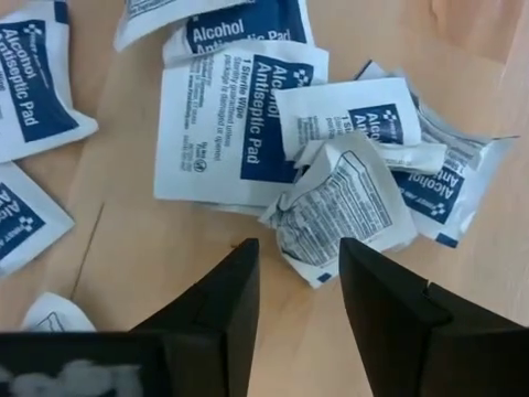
Is it a move to the right to line the TCP up with the crumpled grey-printed sachet at pixel (347, 210)?
A: No B: Yes
B
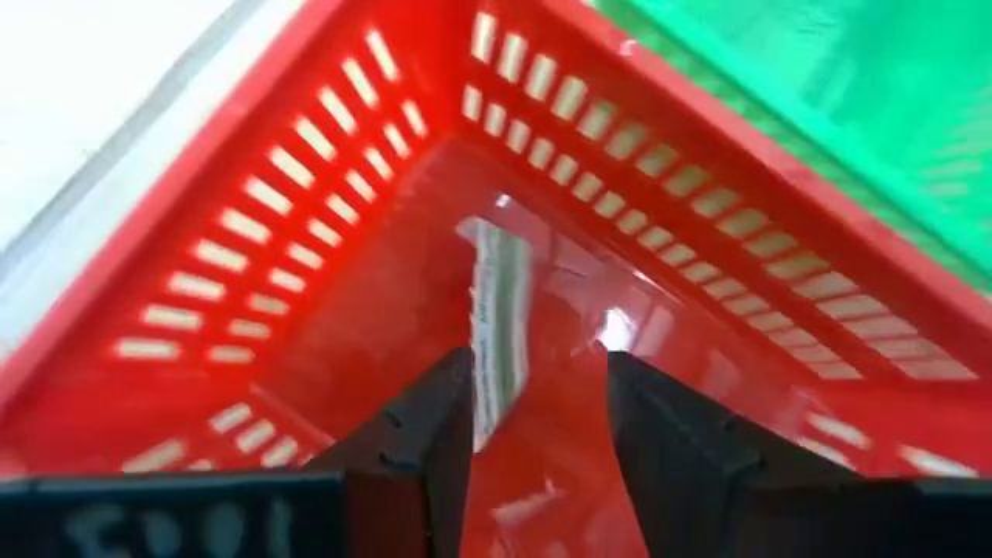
Is it a move to the right to line the TCP up with the red bin at pixel (279, 233)?
A: No B: Yes
A
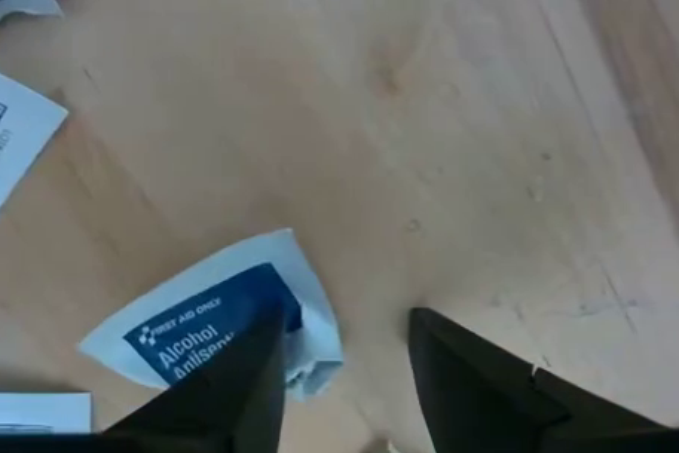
Is it a move to the right to line the TCP up with the blue-and-white alcohol wipe sachet at pixel (219, 327)?
A: No B: Yes
A
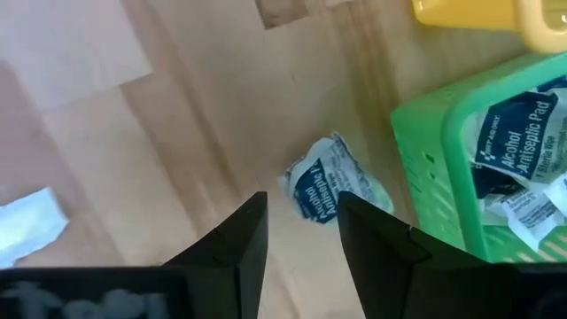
Is it a move to the right to line the TCP up with the small green bin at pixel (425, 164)?
A: Yes B: No
A
